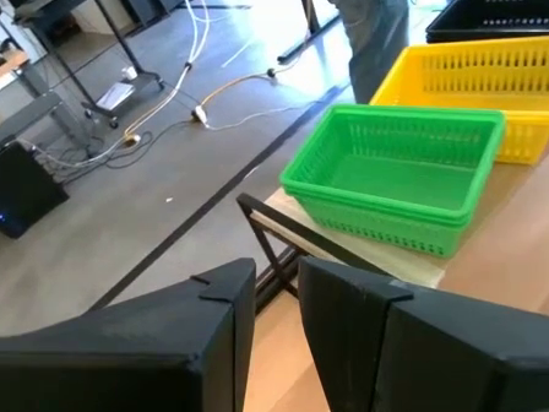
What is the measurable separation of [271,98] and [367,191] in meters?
1.940

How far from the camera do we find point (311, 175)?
0.397 metres

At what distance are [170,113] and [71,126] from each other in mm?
609

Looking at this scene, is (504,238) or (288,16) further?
(288,16)

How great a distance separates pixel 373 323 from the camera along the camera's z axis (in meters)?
0.068

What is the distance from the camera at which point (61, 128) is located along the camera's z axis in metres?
2.311

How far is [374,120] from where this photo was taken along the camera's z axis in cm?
39.0

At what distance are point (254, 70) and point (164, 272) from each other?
147.0 cm

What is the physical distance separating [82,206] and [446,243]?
6.965ft

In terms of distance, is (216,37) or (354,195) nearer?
(354,195)

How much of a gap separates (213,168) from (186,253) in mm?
510

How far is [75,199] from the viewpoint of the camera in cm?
215.0

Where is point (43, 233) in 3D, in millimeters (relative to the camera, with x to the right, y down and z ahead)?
(-1241, 147, 2014)

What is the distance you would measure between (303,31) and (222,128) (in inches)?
38.32

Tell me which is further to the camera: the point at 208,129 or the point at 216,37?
the point at 216,37

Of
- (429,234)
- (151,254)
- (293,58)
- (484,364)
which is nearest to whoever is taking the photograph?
(484,364)

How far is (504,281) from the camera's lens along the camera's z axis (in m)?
0.466

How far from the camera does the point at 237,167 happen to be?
6.288ft

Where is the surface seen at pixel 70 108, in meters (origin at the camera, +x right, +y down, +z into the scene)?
(-1.359, -0.650, 2.521)

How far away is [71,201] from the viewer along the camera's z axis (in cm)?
213.8

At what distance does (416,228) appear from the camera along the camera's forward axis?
0.311m

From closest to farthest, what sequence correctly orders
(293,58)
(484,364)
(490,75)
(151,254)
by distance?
(484,364) < (490,75) < (151,254) < (293,58)

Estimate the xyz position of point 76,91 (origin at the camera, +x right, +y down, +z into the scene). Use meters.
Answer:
(-1.339, -0.776, 2.565)
